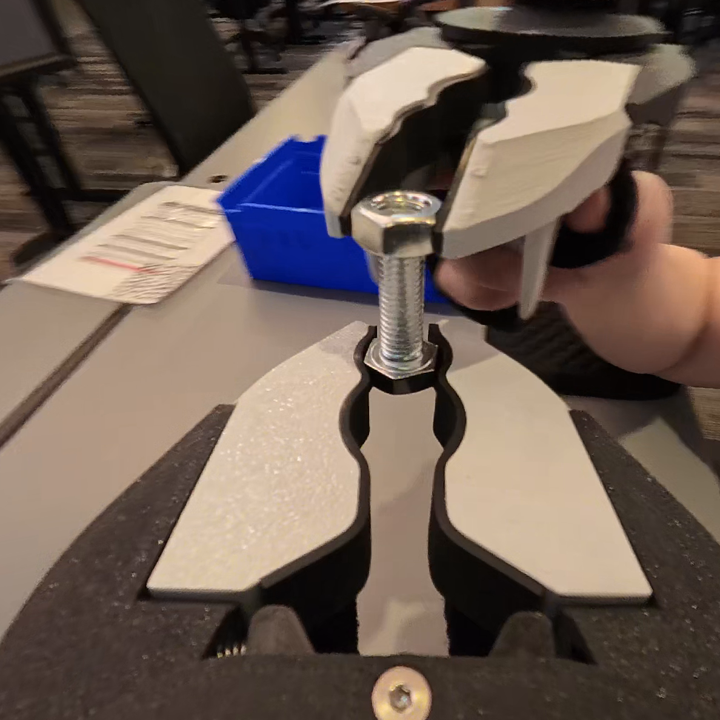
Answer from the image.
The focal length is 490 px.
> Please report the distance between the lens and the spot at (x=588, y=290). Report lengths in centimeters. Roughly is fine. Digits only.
29
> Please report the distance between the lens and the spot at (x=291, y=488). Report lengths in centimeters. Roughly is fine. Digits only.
8
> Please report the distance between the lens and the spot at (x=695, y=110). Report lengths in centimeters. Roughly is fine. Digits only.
286
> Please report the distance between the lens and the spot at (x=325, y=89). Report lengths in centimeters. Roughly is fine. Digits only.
129
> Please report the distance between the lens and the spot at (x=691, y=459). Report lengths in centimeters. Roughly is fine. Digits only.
37
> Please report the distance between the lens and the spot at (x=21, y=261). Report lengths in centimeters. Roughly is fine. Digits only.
201
